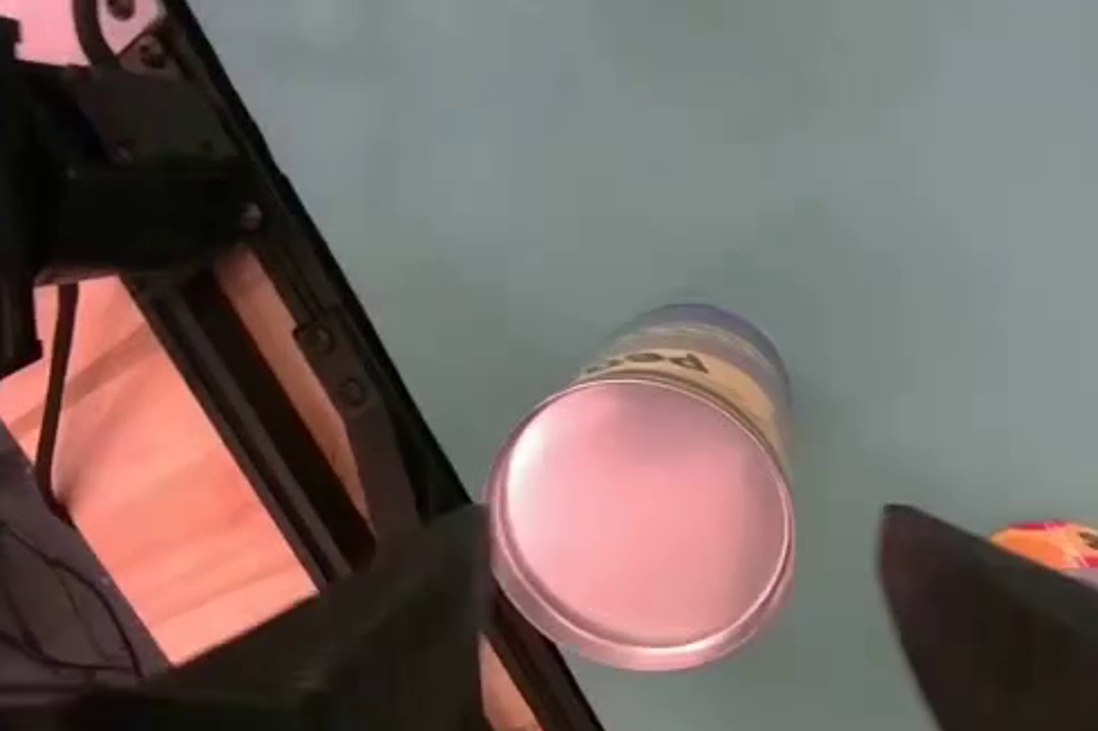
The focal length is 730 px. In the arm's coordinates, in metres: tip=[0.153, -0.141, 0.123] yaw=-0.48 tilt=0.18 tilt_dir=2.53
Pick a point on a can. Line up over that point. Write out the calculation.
Can: pixel (638, 490)
Where the gripper would land: (708, 432)
Error right in the picture ~ -0.015 m
Error up in the picture ~ -0.015 m
Picture right, in the arm's axes = (cos(yaw), sin(yaw)) = (cos(-0.48), sin(-0.48)) = (0.887, -0.462)
Picture up, in the arm's axes = (-sin(yaw), cos(yaw)) = (0.462, 0.887)
Move = error right * picture right + error up * picture up = -0.015 * (0.887, -0.462) + (-0.015) * (0.462, 0.887) = (-0.020, -0.006) m
Goal = tip + move = (0.153, -0.141) + (-0.020, -0.006) = (0.133, -0.147) m
Distance to move = sqrt((-0.020)**2 + (-0.006)**2) = 0.021 m
Lined up before moving (within 0.02 m)? 0.021 >= 0.02, so no
